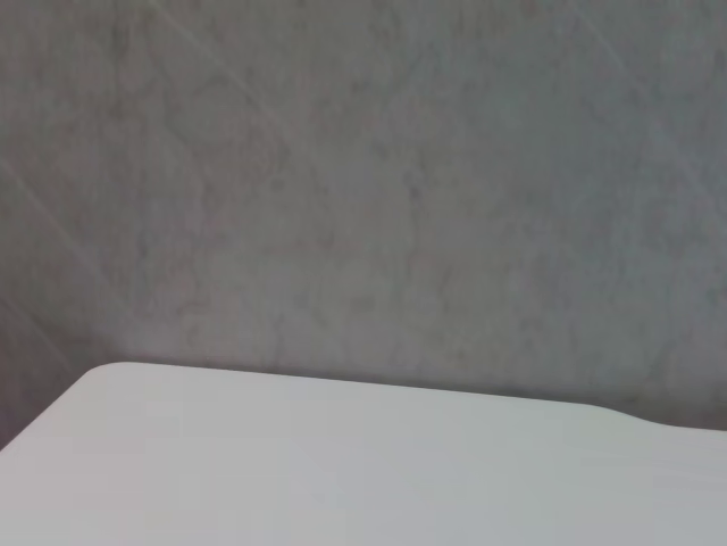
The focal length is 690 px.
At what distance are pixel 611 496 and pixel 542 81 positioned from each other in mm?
261

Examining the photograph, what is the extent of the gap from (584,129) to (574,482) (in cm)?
22.5

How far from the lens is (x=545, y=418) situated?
0.509 metres

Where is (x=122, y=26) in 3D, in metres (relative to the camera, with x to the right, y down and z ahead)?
(-0.157, -0.167, 0.469)

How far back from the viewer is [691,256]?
18.81 inches

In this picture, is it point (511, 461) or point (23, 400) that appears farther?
point (23, 400)

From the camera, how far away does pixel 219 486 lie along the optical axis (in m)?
0.397

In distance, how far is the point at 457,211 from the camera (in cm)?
48.6

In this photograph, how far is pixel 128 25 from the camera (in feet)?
1.535

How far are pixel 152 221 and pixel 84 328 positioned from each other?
0.112 metres

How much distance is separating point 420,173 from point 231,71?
5.75 inches

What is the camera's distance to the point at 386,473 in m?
0.422

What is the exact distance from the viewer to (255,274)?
1.714 feet

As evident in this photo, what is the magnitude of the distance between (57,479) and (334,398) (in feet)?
0.650

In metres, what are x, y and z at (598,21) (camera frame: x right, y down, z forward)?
(0.149, -0.158, 0.432)

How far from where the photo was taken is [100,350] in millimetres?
562

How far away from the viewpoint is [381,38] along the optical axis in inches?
17.73

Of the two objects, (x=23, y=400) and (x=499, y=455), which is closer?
(x=499, y=455)

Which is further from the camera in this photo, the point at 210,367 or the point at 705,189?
the point at 210,367

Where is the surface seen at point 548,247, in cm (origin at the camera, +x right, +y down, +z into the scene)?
(13.5, -2.0, 48.8)

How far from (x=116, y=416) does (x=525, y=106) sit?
34.1 cm
